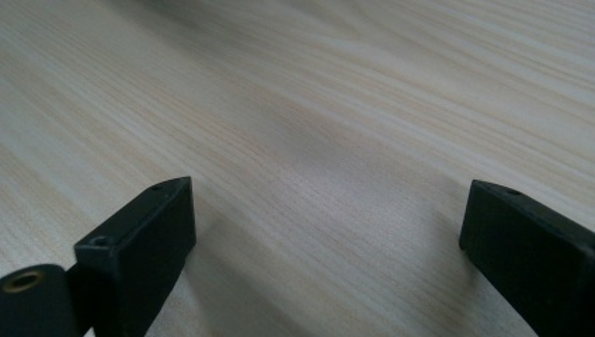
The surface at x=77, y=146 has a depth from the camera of 0.117 m.
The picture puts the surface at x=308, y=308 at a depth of 0.090 m.
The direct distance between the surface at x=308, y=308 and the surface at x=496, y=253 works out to 0.052 m.
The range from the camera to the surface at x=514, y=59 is 0.139 m.
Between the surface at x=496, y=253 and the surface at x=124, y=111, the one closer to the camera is the surface at x=496, y=253.
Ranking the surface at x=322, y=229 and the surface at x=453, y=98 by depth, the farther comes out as the surface at x=453, y=98.
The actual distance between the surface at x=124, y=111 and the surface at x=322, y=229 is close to 0.094 m.
